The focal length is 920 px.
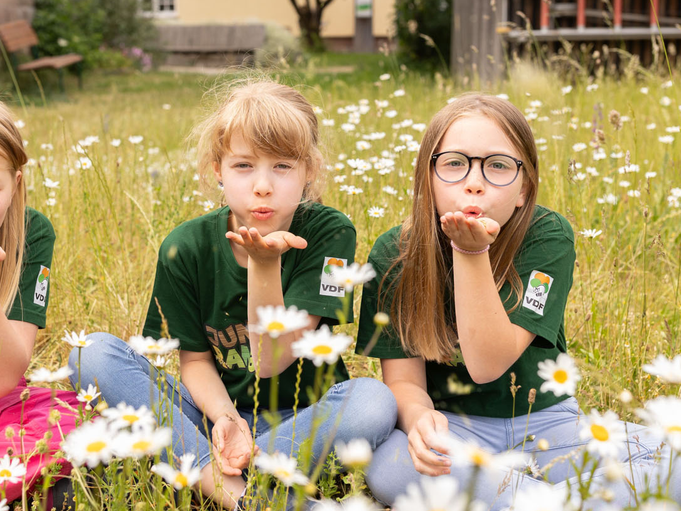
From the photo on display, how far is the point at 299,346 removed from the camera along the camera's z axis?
118 cm

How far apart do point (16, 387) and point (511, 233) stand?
1203mm

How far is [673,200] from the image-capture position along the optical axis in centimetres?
318

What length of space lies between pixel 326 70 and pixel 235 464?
1232cm

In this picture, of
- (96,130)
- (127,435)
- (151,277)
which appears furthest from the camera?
(96,130)

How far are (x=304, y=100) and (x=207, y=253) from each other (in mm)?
422

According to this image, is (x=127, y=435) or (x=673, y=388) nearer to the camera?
(x=127, y=435)

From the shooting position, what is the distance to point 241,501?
1.83 metres

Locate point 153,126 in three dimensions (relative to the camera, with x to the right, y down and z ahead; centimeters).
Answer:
(-114, -78, 548)

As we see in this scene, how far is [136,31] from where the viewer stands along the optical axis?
1592cm

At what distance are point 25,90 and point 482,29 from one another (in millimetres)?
5250

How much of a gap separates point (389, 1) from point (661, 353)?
2318 centimetres

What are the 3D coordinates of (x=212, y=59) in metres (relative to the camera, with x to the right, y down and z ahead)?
(-2.63, -4.01, 18.48)

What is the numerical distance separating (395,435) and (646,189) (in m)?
1.45

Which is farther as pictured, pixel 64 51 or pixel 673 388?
pixel 64 51

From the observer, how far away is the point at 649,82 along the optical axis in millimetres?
5351

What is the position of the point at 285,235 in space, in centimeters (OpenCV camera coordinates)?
(-10, -4, 165)

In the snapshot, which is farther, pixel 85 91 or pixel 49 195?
pixel 85 91

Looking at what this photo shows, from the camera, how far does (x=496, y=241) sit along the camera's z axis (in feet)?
6.72

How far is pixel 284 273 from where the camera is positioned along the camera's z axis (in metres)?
2.09

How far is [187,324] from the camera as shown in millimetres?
2093

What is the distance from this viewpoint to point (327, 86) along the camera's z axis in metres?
7.31

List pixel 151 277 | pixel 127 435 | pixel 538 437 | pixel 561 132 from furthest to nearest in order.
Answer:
pixel 561 132 → pixel 151 277 → pixel 538 437 → pixel 127 435
